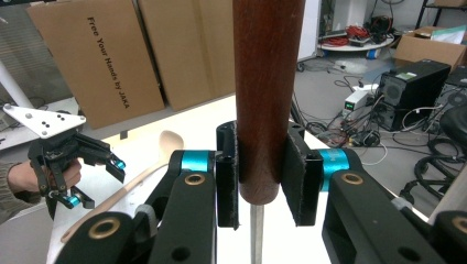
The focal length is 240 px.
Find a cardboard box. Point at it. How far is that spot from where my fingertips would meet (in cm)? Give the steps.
Where the fingertips would meet: pixel (252, 149), depth ≈ 11.2 cm
Cardboard box: pixel (89, 29), depth ≈ 163.5 cm
Ahead = object depth - fingertip depth = 163.5 - 11.2 = 152.3 cm
Right of the fingertips ≈ -99.9 cm
Down from the fingertips ≈ -71.8 cm
Total distance = sqrt(ahead^2 + right^2 + down^2) = sqrt(152.3^2 + (-99.9)^2 + (-71.8)^2) = 195.8 cm
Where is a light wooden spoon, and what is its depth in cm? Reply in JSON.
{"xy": [171, 140], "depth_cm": 57.2}
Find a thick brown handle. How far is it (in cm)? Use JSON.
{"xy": [268, 19], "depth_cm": 6.6}
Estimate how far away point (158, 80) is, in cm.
210.2
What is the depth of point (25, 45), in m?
2.08
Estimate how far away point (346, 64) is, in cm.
257.3
